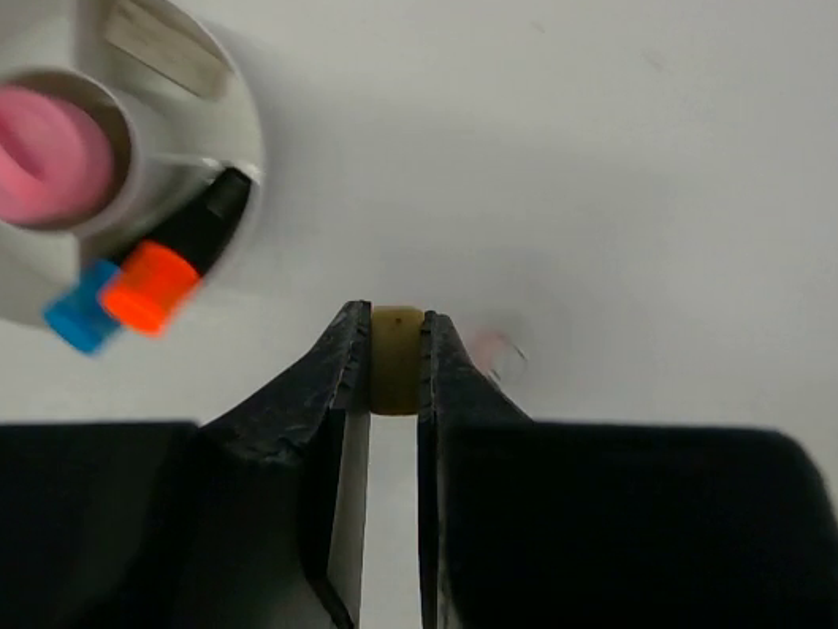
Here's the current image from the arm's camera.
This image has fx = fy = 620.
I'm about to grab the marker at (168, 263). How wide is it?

2.7 cm

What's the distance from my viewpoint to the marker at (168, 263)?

25.7 cm

